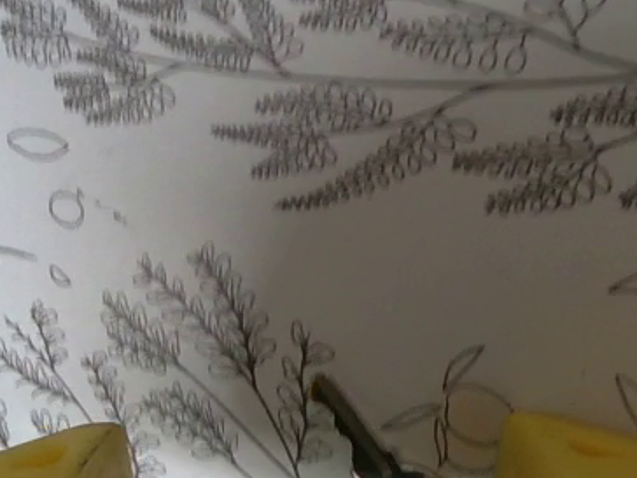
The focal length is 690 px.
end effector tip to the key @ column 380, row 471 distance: 1.3 centimetres.
